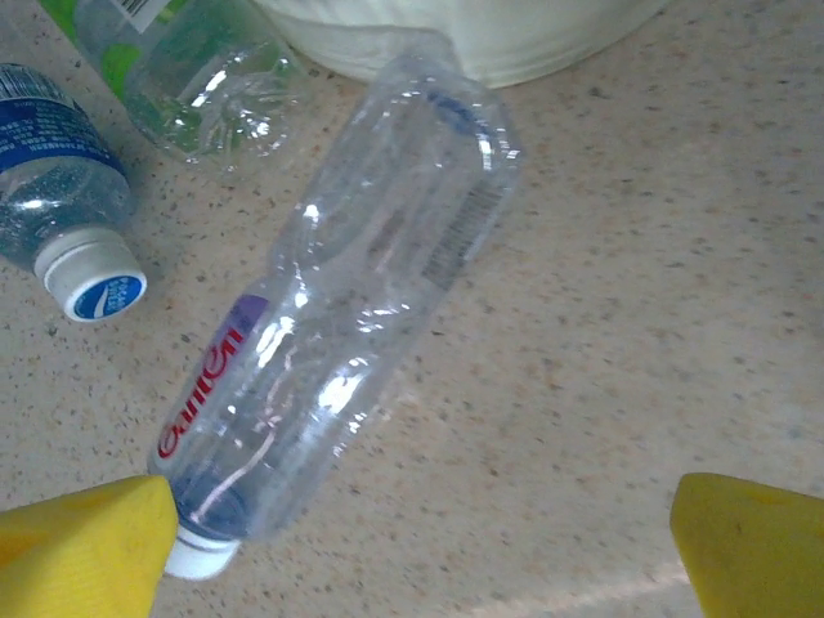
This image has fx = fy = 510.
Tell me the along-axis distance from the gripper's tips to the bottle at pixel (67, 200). 112 millimeters
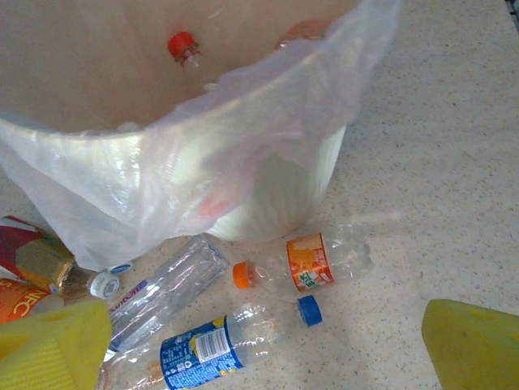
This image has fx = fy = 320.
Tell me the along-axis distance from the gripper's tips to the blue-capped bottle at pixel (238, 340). 161 millimeters
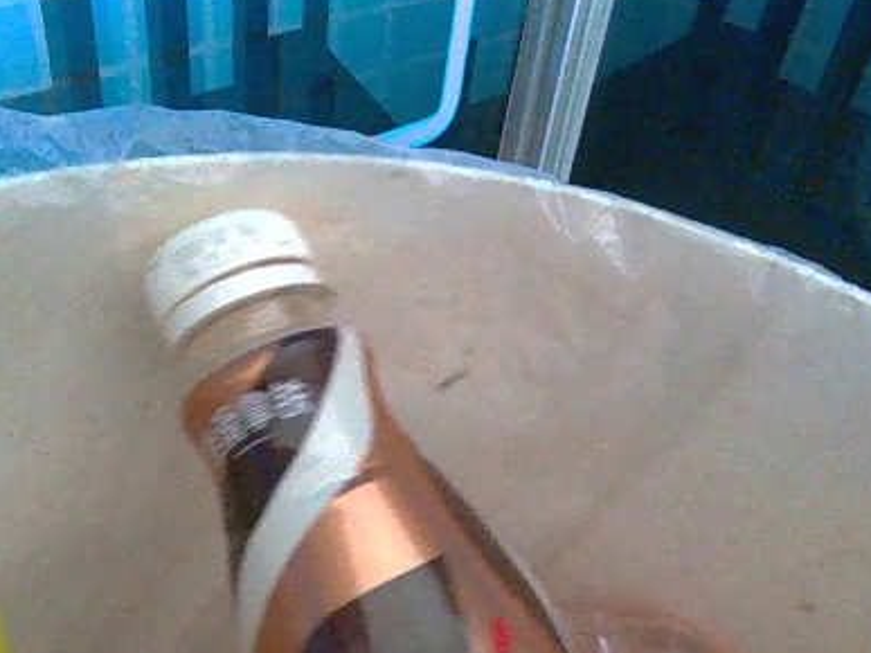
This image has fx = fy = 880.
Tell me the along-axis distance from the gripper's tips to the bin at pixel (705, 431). 87 millimeters
